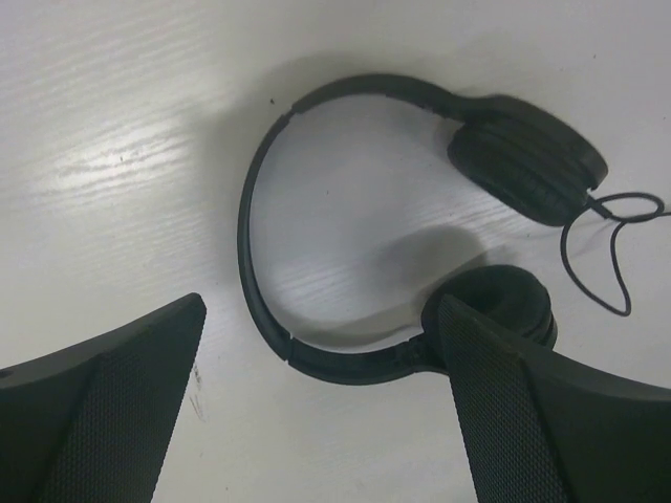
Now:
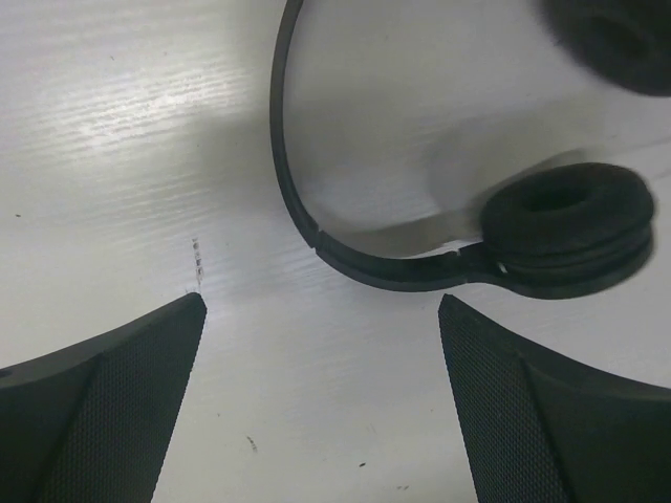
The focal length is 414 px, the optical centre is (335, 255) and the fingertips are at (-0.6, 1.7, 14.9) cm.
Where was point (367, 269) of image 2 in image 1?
[331, 370]
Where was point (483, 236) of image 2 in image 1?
[423, 328]
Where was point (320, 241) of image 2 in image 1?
[291, 351]
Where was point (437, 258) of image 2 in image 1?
[390, 350]
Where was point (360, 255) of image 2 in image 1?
[325, 355]
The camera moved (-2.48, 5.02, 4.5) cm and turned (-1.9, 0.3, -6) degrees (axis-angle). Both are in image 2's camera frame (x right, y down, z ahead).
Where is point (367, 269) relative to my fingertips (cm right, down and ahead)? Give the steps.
Same point in image 1: (331, 370)
Lens distortion: small
Without the rotation = (331, 370) rotated by (1.9, -0.3, 6) degrees = (318, 354)
Shift in y = 354 - 269 = 85 px
Pixels from centre = 354 - 255 = 99 px
Depth = (focal length × move down - pixels from centre × move ahead) / shift = (414 × 5.02 - 99 × 4.5) / 85 = (2078.28 - 445.5) / 85 = 1632.78 / 85 = 19.2 cm
Right of the camera = (x - centre x) × depth / focal length = (367 - 335) × 19.2 / 414 = 1.5 cm
Down from the camera = (y - centre y) × depth / focal length = (269 - 255) × 19.2 / 414 = 0.6 cm
From the fingertips = (right, down, depth) - fingertips = (1.5, 0.6, 19.2) - (-0.6, 1.7, 14.9) = (2.1, -1.1, 4.3) cm
Would the fingertips close on that exact spot? no
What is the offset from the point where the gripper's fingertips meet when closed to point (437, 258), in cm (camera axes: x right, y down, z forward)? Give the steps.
Same point in image 1: (390, 350)
Lens distortion: small
Without the rotation = (390, 350) rotated by (1.9, -0.3, 6) degrees = (378, 341)
Shift in y = 341 - 258 = 83 px
Pixels from centre = 341 - 255 = 86 px
Depth = (focal length × move down - pixels from centre × move ahead) / shift = (414 × 5.02 - 86 × 4.5) / 83 = (2078.28 - 387) / 83 = 1691.28 / 83 = 20.4 cm
Right of the camera = (x - centre x) × depth / focal length = (437 - 335) × 20.4 / 414 = 5.0 cm
Down from the camera = (y - centre y) × depth / focal length = (258 - 255) × 20.4 / 414 = 0.1 cm
From the fingertips = (right, down, depth) - fingertips = (5.0, 0.1, 20.4) - (-0.6, 1.7, 14.9) = (5.6, -1.6, 5.5) cm
Would the fingertips close on that exact spot? no
